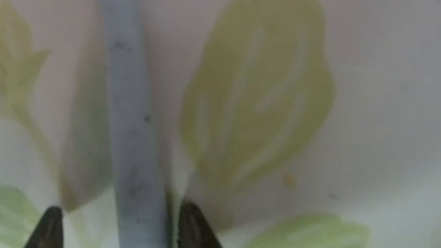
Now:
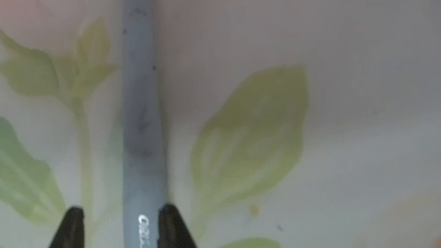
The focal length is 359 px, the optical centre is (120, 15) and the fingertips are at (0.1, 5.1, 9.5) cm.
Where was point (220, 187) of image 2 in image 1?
[234, 163]
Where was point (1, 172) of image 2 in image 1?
out of view
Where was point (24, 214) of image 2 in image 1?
[15, 246]
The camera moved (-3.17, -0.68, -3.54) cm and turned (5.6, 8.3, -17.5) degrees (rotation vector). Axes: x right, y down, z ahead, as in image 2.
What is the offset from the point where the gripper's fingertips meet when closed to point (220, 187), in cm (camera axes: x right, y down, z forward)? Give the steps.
Same point in image 1: (234, 163)
Lens distortion: small
Corrected for the turn = (234, 163) rotated by (-5.6, -8.3, 17.5) degrees = (128, 222)
Shift in x = 128 - 220 = -92 px
Pixels from centre = 128 - 120 = 8 px
Depth = (focal length * move right - pixels from centre * move ahead) / shift = (359 * (-3.17) - 8 * (-3.54)) / (-92) = (-1138.03 - (-28.32)) / (-92) = -1109.71 / (-92) = 12.1 cm
Right of the camera ≈ 3.4 cm
Down from the camera ≈ 5.4 cm
From the fingertips = (right, down, depth) - fingertips = (3.4, 5.4, 12.1) - (0.1, 5.1, 9.5) = (3.3, 0.3, 2.6) cm
Between the fingers? no
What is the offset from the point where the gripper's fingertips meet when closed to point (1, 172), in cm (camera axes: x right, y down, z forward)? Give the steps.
Same point in image 1: out of view, so can't triangulate
Depth by eye ≈ 13.1 cm
Right of the camera ≈ -4.3 cm
Down from the camera ≈ 5.3 cm
From the fingertips = (right, down, depth) - fingertips = (-4.3, 5.3, 13.1) - (0.1, 5.1, 9.5) = (-4.4, 0.2, 3.6) cm
Between the fingers? no
